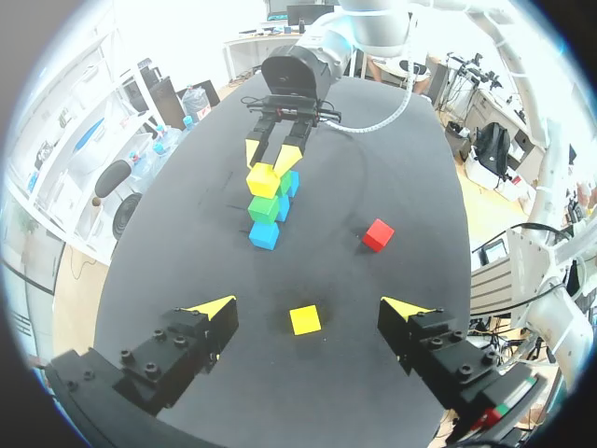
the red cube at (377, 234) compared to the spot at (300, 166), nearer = The red cube at (377, 234)
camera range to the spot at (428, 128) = 42.1 cm
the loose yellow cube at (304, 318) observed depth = 20.9 cm
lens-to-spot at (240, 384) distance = 19.0 cm
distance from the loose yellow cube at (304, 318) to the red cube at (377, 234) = 14.3 cm
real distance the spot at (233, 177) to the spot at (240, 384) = 34.0 cm
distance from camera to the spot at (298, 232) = 28.9 cm
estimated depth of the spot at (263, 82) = 54.1 cm
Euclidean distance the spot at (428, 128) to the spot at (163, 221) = 67.8 cm
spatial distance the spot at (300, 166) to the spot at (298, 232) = 13.3 cm
